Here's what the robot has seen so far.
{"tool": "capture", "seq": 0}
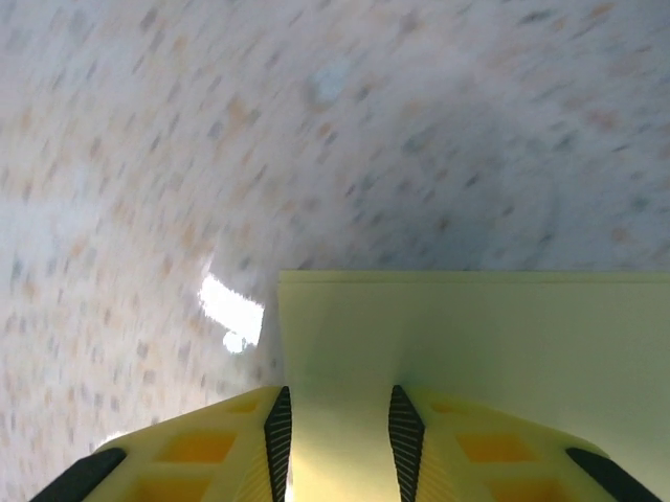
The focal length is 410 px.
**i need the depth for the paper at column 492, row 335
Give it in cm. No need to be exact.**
9 centimetres

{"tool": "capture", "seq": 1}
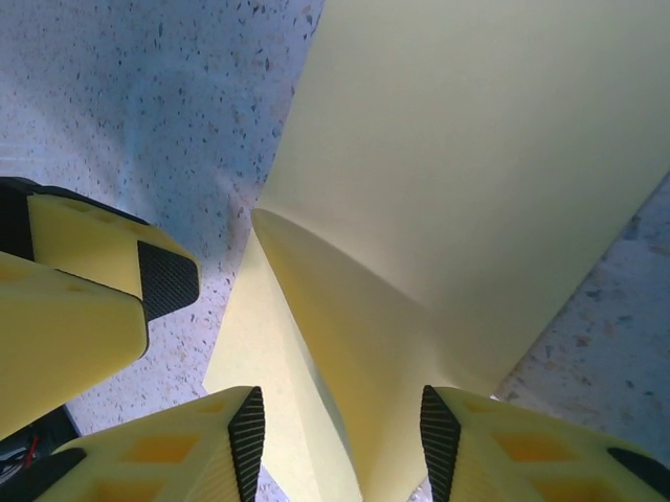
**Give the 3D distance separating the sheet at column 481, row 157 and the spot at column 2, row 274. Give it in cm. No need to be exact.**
11 centimetres

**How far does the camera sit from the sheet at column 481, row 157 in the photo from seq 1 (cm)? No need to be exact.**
9 centimetres

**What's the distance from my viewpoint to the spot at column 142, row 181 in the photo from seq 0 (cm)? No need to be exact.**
9 centimetres

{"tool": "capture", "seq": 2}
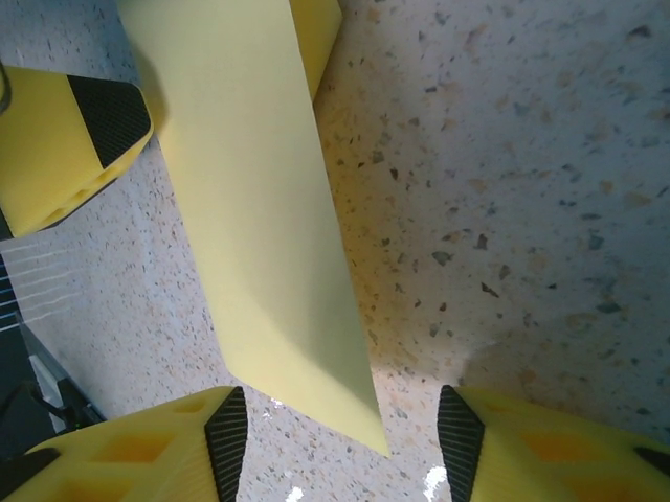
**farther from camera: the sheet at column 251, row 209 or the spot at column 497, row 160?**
the sheet at column 251, row 209

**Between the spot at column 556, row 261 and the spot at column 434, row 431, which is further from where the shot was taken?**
the spot at column 434, row 431

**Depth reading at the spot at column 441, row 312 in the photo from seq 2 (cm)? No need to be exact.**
9 centimetres

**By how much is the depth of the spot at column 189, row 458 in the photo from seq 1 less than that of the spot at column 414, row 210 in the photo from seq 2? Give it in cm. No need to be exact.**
3 centimetres

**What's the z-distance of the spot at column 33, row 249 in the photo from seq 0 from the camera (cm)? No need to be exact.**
10 centimetres

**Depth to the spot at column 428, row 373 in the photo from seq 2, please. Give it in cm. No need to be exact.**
10 centimetres

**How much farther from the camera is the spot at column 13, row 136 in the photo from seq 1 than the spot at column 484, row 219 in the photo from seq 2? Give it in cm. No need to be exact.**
25 centimetres

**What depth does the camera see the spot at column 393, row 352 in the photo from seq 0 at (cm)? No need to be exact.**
9 centimetres

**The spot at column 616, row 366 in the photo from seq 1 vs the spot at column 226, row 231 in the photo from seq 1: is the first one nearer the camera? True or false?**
true

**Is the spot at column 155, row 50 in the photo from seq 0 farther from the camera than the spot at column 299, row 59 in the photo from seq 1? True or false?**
false

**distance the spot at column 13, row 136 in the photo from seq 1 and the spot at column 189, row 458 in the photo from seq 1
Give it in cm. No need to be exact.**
38 centimetres

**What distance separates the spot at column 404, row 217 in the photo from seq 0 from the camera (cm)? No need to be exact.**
8 centimetres

